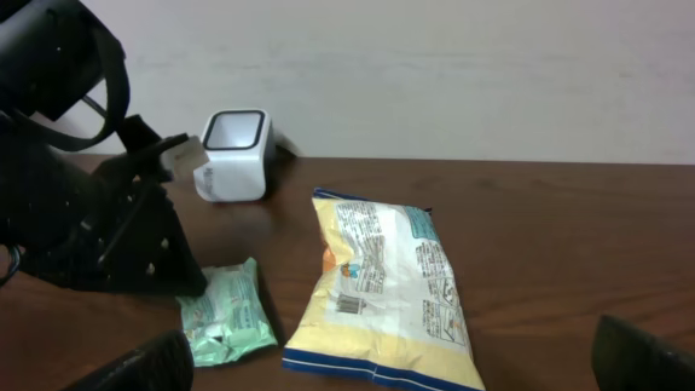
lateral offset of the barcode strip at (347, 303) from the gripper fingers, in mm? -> Left 25mm
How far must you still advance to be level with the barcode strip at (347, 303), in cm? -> 14.6cm
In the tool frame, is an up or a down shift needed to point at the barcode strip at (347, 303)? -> Down
